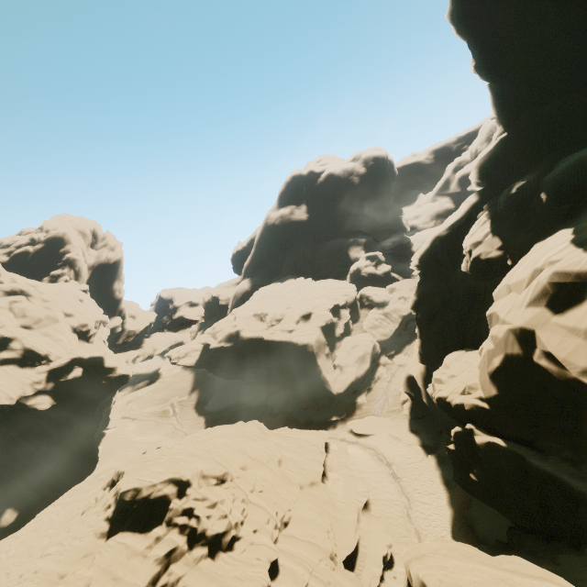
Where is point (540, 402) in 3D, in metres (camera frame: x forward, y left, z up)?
(12.77, -10.75, -4.73)

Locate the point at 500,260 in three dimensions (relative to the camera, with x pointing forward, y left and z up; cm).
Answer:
(1794, -1264, 205)

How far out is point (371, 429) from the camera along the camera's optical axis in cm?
3412

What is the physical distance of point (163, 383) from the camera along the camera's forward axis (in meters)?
78.1

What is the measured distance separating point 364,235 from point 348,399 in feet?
151

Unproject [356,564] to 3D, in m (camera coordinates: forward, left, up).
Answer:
(19.44, -4.16, -17.95)

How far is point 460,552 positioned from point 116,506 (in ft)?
53.0

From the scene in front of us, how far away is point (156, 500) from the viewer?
15.5m

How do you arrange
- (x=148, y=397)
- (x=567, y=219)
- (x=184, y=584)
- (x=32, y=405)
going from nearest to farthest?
1. (x=184, y=584)
2. (x=567, y=219)
3. (x=32, y=405)
4. (x=148, y=397)

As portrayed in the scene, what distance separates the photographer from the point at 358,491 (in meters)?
24.4

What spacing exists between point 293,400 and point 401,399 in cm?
1658

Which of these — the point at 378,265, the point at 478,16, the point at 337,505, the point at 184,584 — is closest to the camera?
the point at 184,584

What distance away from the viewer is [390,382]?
40.7 metres

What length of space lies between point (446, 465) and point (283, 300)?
37632 mm

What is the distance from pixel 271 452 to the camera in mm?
24031

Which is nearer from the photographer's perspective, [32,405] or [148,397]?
[32,405]

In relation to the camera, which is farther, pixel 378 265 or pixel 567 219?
pixel 378 265

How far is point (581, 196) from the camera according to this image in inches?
614

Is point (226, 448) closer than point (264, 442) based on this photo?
Yes

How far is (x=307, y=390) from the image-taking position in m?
41.1

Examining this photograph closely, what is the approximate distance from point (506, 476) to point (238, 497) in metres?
14.7

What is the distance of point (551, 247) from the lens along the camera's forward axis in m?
13.7

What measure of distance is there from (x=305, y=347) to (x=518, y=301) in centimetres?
3196
